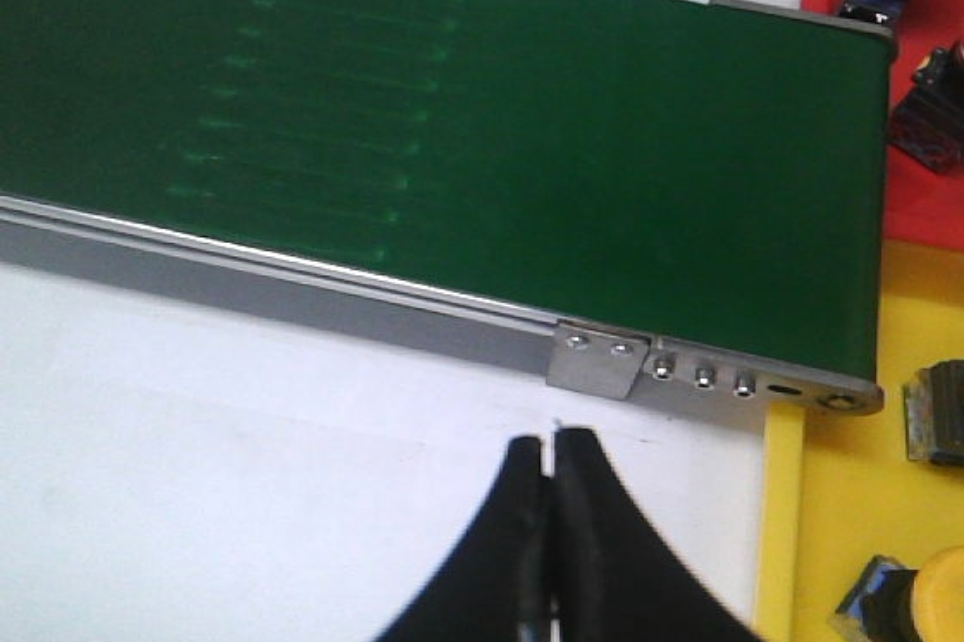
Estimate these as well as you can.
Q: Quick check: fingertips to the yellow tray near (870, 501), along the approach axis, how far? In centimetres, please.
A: Around 18.7 centimetres.
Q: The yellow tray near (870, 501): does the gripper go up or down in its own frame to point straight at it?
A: Down.
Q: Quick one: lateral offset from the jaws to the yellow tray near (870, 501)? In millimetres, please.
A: Right 124 millimetres.
